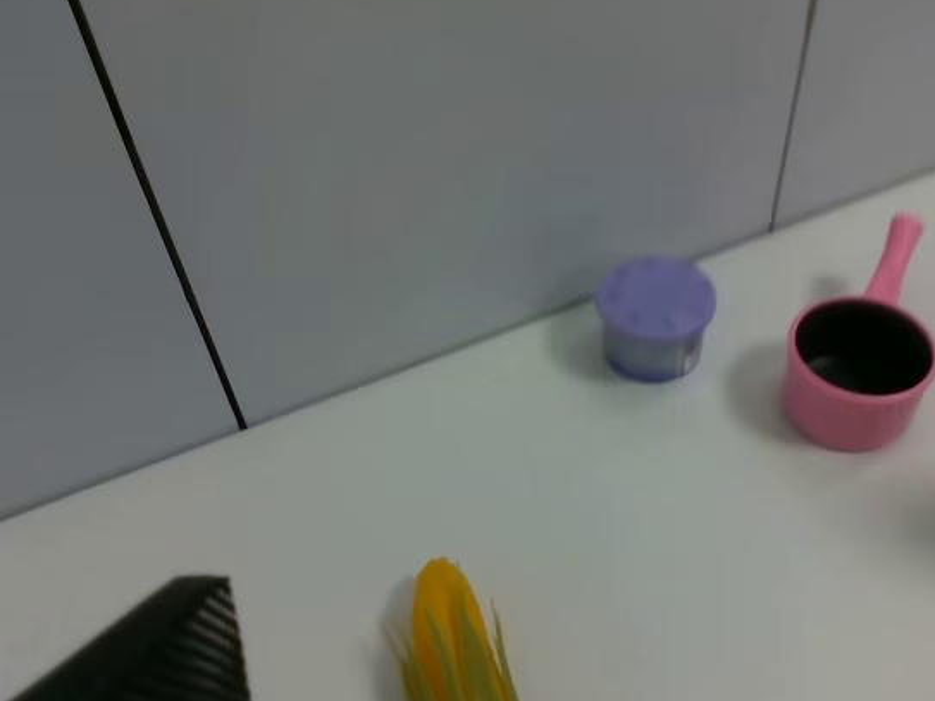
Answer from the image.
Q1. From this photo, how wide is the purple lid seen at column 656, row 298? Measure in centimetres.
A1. I'd put it at 7.4 centimetres.

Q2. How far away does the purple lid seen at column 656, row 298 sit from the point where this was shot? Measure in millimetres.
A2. It's about 653 millimetres away.

